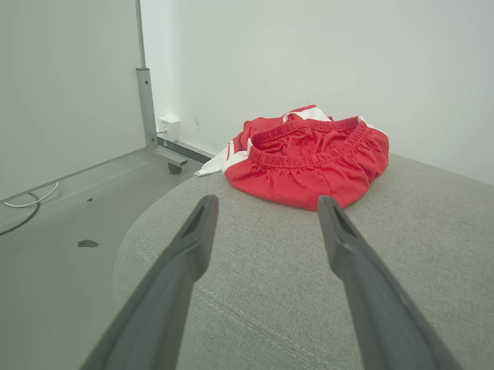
the red garment near [301, 160] size along longest axis	9.4 inches
depth at the red garment near [301, 160]	13.1 inches
